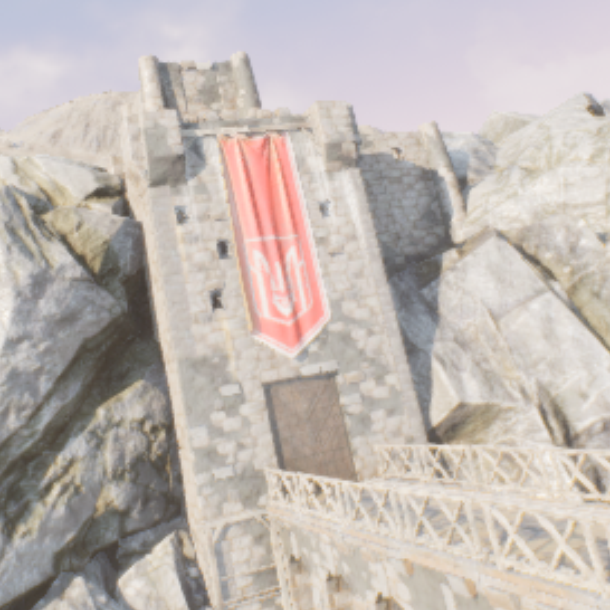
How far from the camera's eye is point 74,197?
1125 inches

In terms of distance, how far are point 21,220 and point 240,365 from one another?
9.82m

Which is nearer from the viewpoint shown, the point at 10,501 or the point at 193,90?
the point at 10,501

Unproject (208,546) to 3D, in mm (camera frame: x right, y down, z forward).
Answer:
(-3313, 7656, 25216)

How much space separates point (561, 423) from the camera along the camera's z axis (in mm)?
29352

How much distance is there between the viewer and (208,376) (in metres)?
26.2

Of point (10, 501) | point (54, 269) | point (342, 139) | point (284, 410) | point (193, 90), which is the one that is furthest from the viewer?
point (193, 90)

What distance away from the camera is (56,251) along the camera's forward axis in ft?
84.2

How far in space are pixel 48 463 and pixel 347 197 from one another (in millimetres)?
15065

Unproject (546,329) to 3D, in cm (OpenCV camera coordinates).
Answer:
(949, 69, 3076)

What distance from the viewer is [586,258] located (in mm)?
32488

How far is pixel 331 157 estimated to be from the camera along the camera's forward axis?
2938 cm

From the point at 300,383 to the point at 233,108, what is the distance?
1428cm

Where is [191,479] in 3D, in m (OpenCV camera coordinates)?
(-4.09, 5.82, 26.12)

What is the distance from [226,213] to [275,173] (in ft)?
9.13

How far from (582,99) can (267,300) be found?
2334 cm

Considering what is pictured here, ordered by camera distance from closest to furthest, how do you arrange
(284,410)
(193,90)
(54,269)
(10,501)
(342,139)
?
(10,501), (54,269), (284,410), (342,139), (193,90)

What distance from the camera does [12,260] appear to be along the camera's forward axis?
965 inches

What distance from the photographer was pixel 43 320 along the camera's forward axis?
80.4 feet

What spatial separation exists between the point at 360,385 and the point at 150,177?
36.6 ft

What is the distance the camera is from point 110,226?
2764 centimetres

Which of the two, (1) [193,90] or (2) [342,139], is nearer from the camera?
(2) [342,139]

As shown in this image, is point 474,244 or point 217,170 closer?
point 217,170
